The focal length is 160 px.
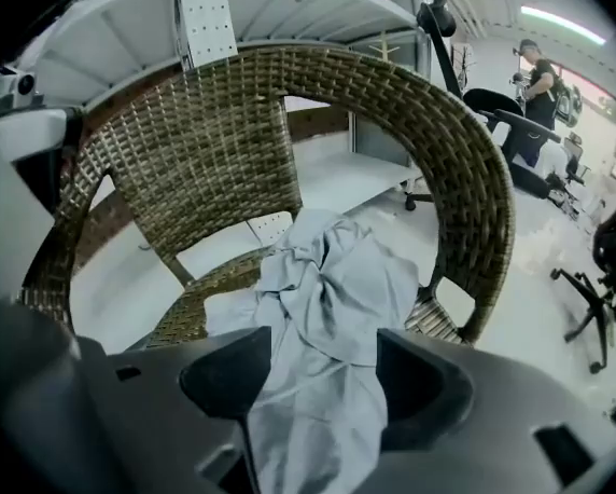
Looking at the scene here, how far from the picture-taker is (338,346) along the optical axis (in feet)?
0.40

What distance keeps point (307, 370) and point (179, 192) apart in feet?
0.91

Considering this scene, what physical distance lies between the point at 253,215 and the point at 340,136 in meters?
1.26

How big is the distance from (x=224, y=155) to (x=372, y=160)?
3.724ft

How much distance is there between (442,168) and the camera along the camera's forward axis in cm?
11.6

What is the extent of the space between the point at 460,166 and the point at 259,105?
24.5 cm

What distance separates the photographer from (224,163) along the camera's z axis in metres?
0.21

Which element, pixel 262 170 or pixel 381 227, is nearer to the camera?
pixel 262 170

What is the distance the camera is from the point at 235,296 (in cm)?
19.9

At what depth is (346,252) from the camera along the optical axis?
0.556ft

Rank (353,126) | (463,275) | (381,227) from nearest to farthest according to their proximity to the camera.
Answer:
(463,275), (381,227), (353,126)

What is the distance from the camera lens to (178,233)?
0.717 ft

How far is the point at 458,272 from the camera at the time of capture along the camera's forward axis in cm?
11.9

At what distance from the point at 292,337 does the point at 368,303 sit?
79mm

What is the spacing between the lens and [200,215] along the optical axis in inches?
8.88

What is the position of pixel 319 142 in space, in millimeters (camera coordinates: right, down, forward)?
(76, -787, 1107)

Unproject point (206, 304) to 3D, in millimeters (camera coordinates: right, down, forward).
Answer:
(-130, 72, 182)

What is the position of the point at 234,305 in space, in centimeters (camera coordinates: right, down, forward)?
(-9.2, 7.2, 18.5)

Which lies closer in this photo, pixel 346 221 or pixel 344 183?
pixel 346 221

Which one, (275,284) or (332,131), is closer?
(275,284)

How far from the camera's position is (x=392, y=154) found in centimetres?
94.8

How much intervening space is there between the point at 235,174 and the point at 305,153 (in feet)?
3.51

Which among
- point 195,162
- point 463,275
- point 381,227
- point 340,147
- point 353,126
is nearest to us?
point 463,275
